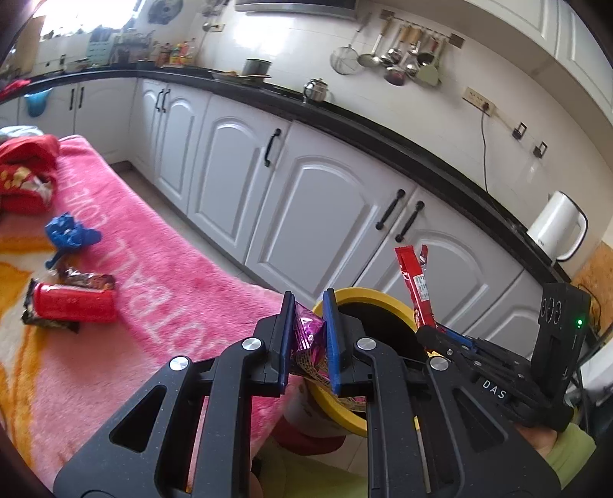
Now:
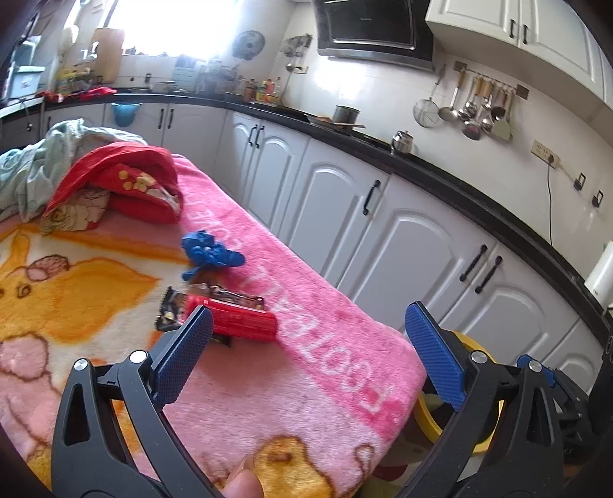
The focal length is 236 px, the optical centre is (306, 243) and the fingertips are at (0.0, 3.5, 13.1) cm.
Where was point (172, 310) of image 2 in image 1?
[32, 301]
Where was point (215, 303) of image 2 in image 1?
[56, 289]
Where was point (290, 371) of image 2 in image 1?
[135, 355]
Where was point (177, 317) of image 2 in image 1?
[33, 309]
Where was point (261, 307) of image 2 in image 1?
[109, 285]
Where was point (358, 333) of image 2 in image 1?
[217, 304]
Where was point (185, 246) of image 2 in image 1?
[48, 234]
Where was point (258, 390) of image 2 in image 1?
[103, 377]
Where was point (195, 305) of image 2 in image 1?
[39, 293]
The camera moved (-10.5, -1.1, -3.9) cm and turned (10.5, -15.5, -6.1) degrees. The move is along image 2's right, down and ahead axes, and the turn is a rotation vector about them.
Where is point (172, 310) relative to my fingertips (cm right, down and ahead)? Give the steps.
In image 1: (32, 301)
Lens distortion: too large to triangulate
Estimated depth ≈ 19.5 cm
Right of the camera ≈ -12.9 cm
Down from the camera ≈ 6.4 cm
From the fingertips = (right, down, depth) − fingertips = (-12.9, 6.4, 19.5) − (0.0, 3.5, 13.1) = (-12.9, 2.9, 6.4) cm
Between the fingers? no
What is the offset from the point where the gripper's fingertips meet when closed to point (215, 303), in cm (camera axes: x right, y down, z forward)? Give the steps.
In image 1: (56, 289)
Lens distortion: too large to triangulate
Estimated depth ≈ 19.8 cm
Right of the camera ≈ -8.3 cm
Down from the camera ≈ 5.4 cm
From the fingertips = (right, down, depth) − fingertips = (-8.3, 5.4, 19.8) − (0.0, 3.5, 13.1) = (-8.3, 1.9, 6.7) cm
Between the fingers? no
